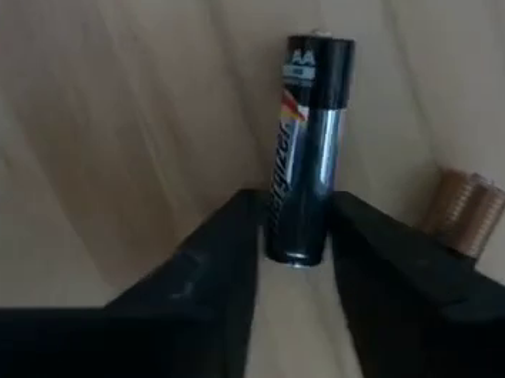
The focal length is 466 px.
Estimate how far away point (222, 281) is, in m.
0.068
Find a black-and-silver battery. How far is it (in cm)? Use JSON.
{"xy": [305, 150], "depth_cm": 9.1}
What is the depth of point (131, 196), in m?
0.102
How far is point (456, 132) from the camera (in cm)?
10.7
